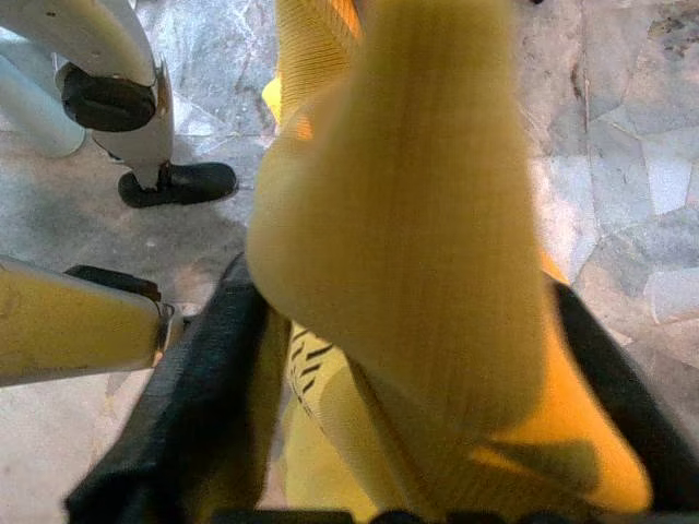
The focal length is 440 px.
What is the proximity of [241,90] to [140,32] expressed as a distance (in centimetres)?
44.9

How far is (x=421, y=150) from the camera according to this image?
0.205ft

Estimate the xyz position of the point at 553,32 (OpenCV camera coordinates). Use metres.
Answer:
(0.429, -0.481, 0.932)

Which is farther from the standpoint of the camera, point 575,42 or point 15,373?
point 575,42

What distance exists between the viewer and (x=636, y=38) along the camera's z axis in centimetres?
94.9

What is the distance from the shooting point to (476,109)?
0.06 meters

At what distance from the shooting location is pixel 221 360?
0.06 meters

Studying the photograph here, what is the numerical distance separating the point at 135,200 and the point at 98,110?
35.0cm

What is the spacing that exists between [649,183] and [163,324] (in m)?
0.92

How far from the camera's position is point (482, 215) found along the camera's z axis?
65 mm

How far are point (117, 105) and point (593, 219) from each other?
81.1 cm

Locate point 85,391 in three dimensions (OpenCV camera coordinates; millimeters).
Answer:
(-420, 211, 696)

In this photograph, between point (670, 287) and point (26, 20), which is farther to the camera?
point (670, 287)

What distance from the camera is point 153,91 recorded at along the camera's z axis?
42.3 cm

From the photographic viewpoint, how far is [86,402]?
2.276 ft

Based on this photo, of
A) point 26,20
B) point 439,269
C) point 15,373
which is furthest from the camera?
point 26,20

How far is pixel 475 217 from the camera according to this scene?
0.212ft

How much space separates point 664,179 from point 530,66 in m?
0.35

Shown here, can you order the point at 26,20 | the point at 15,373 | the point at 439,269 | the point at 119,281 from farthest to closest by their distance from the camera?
the point at 119,281, the point at 26,20, the point at 15,373, the point at 439,269

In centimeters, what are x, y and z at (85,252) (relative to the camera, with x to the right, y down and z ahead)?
(-43.8, -1.0, 72.5)

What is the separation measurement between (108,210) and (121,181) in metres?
0.06

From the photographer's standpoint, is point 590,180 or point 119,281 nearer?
point 119,281

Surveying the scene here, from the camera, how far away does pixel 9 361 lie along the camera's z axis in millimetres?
236
